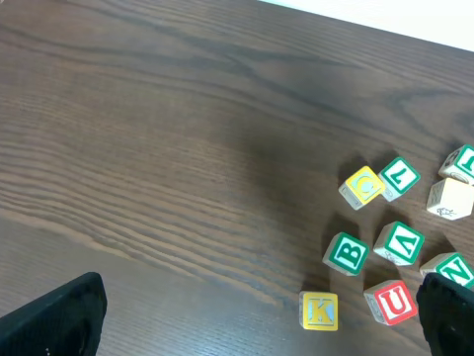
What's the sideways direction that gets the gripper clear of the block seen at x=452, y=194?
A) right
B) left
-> B)
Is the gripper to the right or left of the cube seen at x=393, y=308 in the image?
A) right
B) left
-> B)
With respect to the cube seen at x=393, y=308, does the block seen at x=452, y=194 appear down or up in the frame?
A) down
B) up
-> B)
